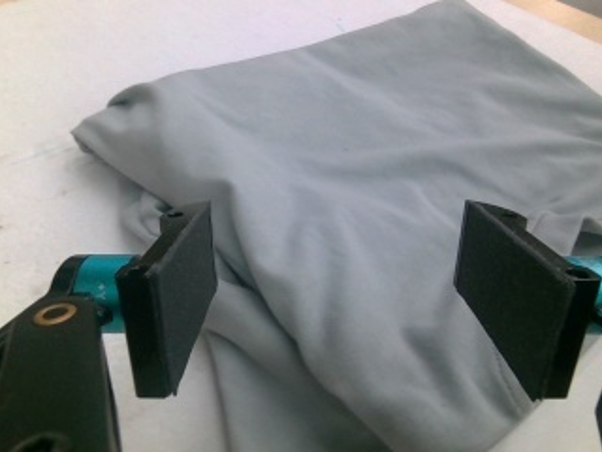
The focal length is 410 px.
Prompt: Okay, how far behind the spot at pixel (x=140, y=132) does the shirt at (x=392, y=177) sit (inches)? Leave out the unit.
Response: 1.3

Prompt: What distance is the spot at pixel (x=211, y=415) from the camera at (inches)? Leave out the unit.
Response: 5.8

Prompt: Tell me the distance between the camera and the spot at pixel (x=42, y=34). In inches, please. Leave out the unit.
Response: 12.2

Prompt: How far is the spot at pixel (x=431, y=136) away from the shirt at (x=392, y=177) (inches)? Leave out the unit.
Response: 2.2

